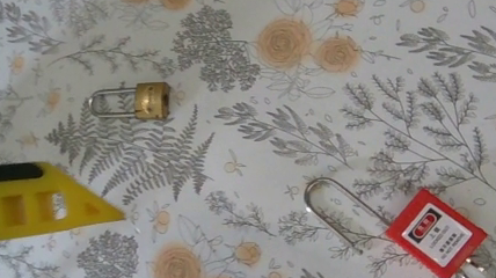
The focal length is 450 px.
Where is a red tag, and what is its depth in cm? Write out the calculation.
Pixel: (436, 235)
Edge pixels: (416, 258), (454, 210)
Size in pixels = √((454 - 416)² + (258 - 210)²) = 61 px
Real size ≈ 3.8 cm
Depth = focal length × real size / size in pixels = 450 × 3.8 / 61 = 28.0 cm
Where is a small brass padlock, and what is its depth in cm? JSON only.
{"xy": [145, 101], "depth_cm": 36.5}
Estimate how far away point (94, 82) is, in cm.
40.2
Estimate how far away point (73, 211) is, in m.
0.16
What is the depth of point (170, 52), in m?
0.38
